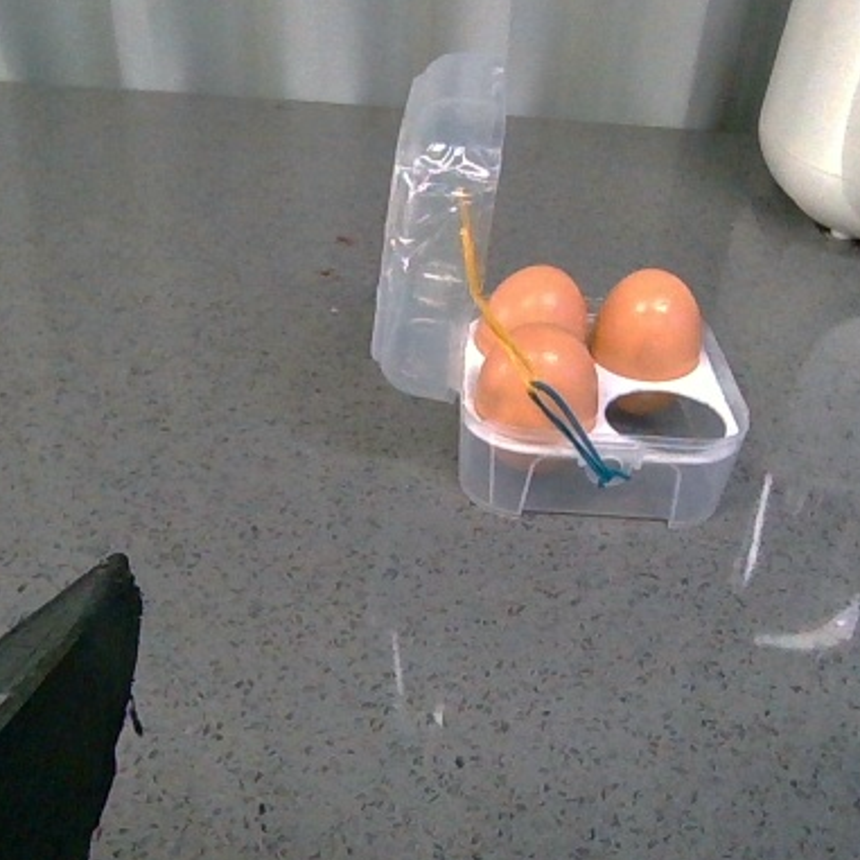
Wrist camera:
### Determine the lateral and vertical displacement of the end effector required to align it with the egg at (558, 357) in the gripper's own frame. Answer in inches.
1.4 in to the right and 2.7 in down

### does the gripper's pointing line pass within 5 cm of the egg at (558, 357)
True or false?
False

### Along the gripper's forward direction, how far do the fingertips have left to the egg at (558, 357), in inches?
7.5 in

